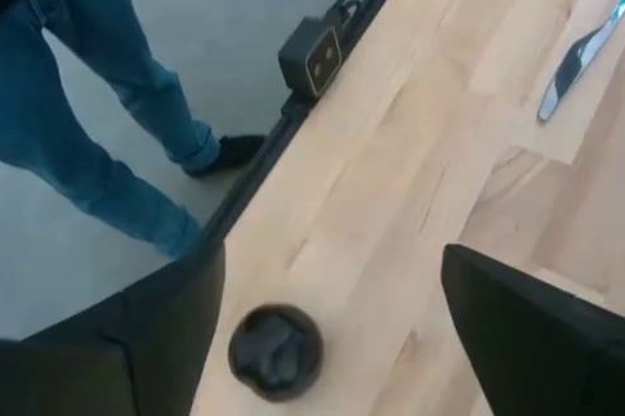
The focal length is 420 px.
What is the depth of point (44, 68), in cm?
63.3
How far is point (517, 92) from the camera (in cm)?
32.5
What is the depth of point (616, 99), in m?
0.307
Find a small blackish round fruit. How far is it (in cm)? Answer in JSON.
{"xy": [273, 344], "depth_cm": 23.8}
